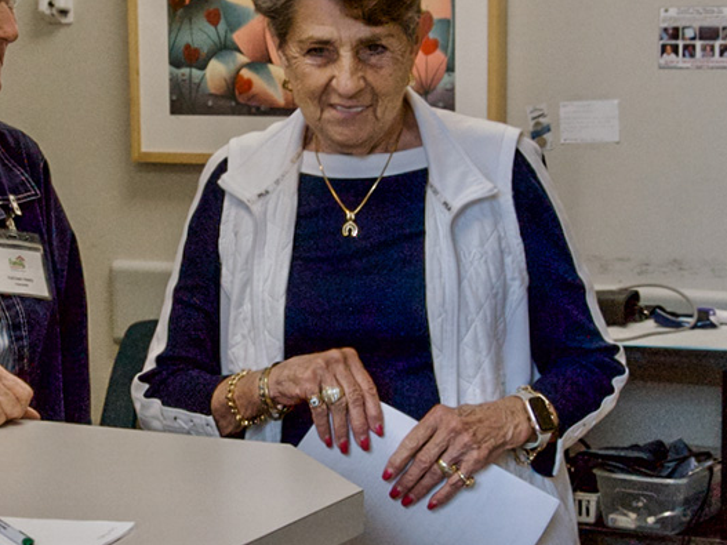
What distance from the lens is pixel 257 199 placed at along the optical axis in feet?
6.56

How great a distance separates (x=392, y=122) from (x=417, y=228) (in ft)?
0.53

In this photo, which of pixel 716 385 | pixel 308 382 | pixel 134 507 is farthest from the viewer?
pixel 716 385

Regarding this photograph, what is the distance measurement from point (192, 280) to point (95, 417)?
2.42 meters

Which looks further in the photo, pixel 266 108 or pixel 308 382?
pixel 266 108

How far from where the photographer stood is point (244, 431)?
194 centimetres

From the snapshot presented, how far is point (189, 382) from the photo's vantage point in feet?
6.42

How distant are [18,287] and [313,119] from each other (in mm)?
508

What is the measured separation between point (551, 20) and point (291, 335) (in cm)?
188

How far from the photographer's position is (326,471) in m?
1.58

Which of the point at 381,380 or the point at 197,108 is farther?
the point at 197,108

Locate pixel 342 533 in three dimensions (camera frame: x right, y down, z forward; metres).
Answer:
(-0.02, 0.28, 1.47)

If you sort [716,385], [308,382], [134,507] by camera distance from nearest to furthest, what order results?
1. [134,507]
2. [308,382]
3. [716,385]

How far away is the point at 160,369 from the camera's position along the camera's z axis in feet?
6.58

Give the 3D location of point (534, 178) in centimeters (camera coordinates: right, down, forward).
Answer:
(25, -14, 201)

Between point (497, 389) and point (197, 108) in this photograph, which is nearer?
point (497, 389)

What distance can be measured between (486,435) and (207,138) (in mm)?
2192

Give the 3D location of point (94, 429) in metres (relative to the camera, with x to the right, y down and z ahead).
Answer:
(-0.35, 0.20, 1.78)

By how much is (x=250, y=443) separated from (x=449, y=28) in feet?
6.90

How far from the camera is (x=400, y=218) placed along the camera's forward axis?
77.8 inches

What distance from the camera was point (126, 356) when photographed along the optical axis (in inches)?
128

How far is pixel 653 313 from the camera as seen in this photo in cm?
336

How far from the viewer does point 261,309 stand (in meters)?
1.97
